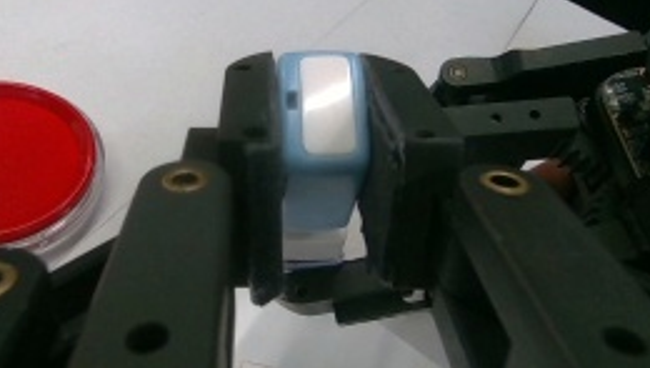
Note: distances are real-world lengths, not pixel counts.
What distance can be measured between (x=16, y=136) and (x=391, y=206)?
17.0 centimetres

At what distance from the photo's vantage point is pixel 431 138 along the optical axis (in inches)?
3.32

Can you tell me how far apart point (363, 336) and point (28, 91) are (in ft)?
0.541

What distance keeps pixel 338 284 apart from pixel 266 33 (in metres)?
0.203

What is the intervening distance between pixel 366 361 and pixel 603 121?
116 millimetres

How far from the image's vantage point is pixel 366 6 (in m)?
0.355

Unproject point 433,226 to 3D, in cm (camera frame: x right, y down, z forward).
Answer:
(1.7, 0.7, 9.1)

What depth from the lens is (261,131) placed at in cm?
8.7

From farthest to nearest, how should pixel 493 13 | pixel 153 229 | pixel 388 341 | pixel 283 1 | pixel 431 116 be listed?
pixel 493 13
pixel 283 1
pixel 388 341
pixel 431 116
pixel 153 229

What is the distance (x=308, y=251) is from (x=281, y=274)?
0.037 meters

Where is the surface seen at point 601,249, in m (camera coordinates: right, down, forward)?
(0.033, 0.008, 0.069)

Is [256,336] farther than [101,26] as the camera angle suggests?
No

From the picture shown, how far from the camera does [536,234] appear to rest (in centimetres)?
7.1

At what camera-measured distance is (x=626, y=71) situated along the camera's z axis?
0.473 feet

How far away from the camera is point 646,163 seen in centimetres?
13.6

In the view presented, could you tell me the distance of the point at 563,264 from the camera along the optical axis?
66 millimetres

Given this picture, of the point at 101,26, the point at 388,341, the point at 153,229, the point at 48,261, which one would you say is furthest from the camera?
the point at 101,26

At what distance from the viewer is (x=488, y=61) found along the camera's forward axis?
0.518ft

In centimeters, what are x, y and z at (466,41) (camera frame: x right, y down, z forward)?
(9.3, -9.5, 36.5)

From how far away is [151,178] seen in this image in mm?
77

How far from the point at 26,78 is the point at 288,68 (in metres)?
0.181

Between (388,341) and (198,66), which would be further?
(198,66)

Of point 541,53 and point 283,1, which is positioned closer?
point 541,53
